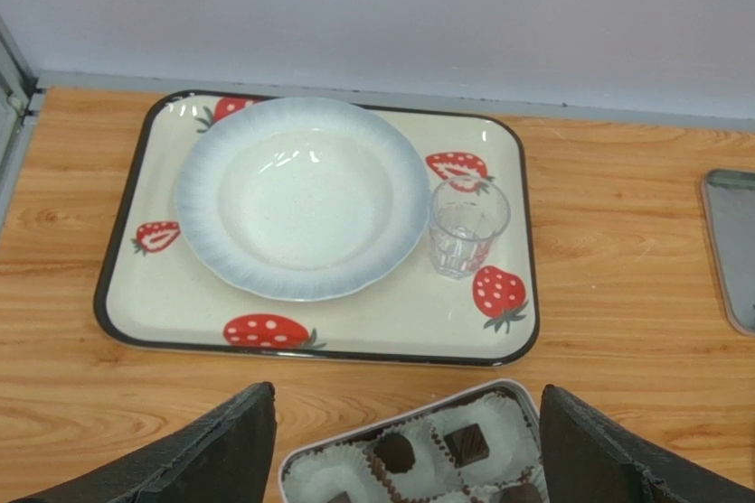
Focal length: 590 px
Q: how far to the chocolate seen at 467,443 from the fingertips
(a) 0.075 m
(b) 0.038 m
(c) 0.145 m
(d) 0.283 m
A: (d)
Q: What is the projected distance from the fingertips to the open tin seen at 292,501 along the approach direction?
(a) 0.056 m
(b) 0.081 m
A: (b)
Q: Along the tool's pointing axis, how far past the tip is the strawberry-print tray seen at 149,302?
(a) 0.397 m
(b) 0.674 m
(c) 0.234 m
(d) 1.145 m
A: (c)
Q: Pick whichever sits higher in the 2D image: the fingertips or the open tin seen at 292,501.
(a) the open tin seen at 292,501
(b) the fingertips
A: (b)
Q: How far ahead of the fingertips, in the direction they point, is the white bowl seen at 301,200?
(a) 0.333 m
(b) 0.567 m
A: (a)
